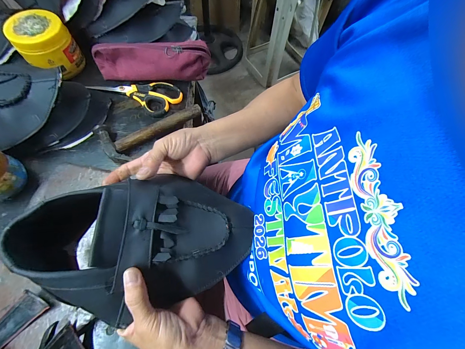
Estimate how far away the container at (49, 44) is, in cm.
43.9
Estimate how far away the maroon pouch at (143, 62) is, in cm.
45.6
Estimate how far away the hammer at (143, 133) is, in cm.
41.8
